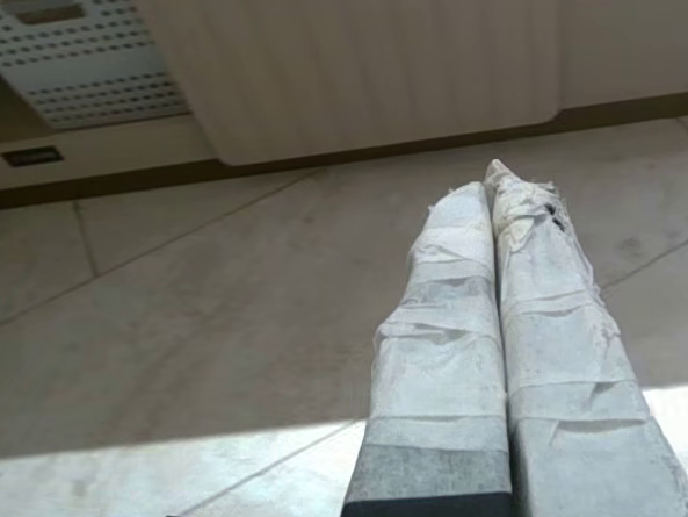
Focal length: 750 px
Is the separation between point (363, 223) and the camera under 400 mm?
no
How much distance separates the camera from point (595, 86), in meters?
about 0.827 m
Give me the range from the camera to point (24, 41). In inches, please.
about 34.5 in
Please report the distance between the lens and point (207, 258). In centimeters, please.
about 92.9 cm
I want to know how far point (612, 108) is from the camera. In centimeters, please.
about 86.0 cm
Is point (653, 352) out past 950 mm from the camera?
no
